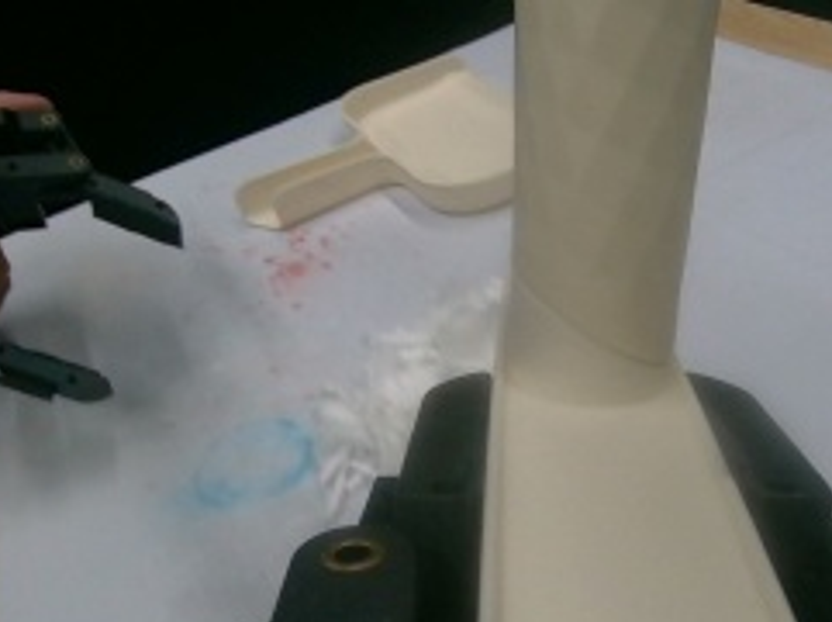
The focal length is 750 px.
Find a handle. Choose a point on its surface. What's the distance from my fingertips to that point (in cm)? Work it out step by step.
Where the fingertips would meet: pixel (579, 458), depth ≈ 11.2 cm
Handle: pixel (284, 198), depth ≈ 40.6 cm
Forward = object depth - fingertip depth = 40.6 - 11.2 = 29.4 cm
Right of the fingertips ≈ -13.6 cm
Down from the fingertips ≈ -12.3 cm
Straight-line distance = √(forward² + right² + down²) = √(29.4² + (-13.6)² + (-12.3)²) = 34.6 cm
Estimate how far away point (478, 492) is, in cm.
8.3
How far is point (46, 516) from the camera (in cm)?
29.3
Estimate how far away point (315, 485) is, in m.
0.28
